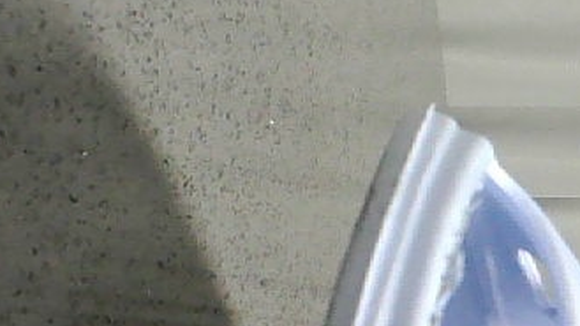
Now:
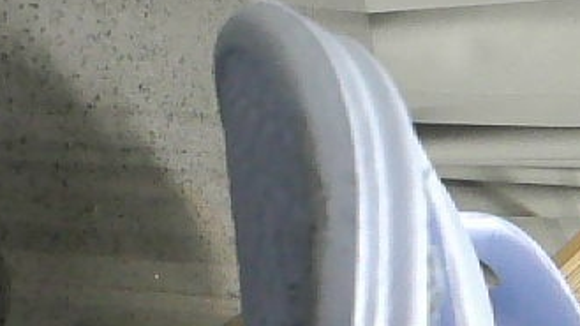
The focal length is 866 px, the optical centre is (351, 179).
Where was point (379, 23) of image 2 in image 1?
hidden
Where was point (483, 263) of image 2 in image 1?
out of view
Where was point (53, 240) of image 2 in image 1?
out of view
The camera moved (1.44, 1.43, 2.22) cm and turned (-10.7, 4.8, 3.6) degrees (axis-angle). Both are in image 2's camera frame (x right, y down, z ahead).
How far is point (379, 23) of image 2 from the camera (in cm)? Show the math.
In image 1: hidden, so can't triangulate
Depth by eye ≈ 86.7 cm
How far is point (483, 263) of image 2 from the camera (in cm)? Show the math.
In image 1: out of view, so can't triangulate
Depth by eye ≈ 24.7 cm
